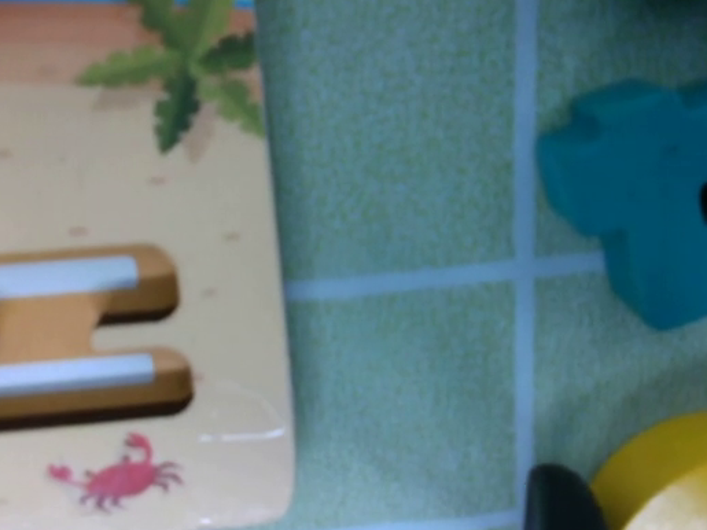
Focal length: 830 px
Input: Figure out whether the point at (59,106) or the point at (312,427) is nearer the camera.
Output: The nearer one is the point at (59,106).
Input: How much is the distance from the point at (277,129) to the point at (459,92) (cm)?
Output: It's about 2.2 cm.
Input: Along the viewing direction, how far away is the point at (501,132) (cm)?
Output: Somewhere near 10.2 cm.
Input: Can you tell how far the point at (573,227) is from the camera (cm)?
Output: Roughly 10.7 cm from the viewpoint.
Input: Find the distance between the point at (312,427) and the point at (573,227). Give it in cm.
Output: About 4.4 cm apart.
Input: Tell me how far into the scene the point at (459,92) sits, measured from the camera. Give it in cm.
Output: Looks like 10.0 cm.
